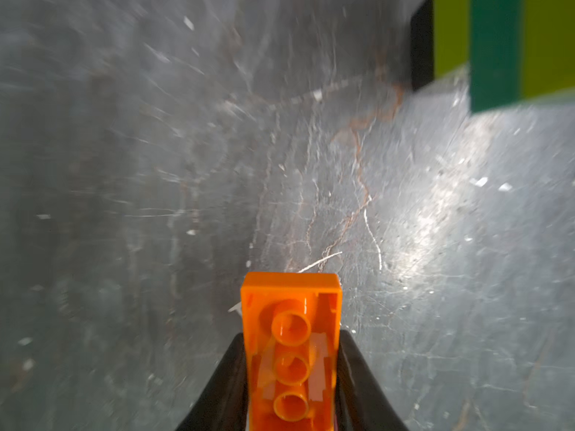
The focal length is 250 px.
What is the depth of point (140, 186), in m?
0.128
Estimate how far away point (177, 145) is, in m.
0.125
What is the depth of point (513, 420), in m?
0.147
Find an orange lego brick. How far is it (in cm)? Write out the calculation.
Pixel: (291, 304)
Edge pixels: (246, 356), (337, 356)
Apparent span = 337 − 246 = 91 px
True span ≈ 2.9 cm
Distance from the camera = focal length × true span / apparent span = 250 × 2.9 / 91 = 8.0 cm
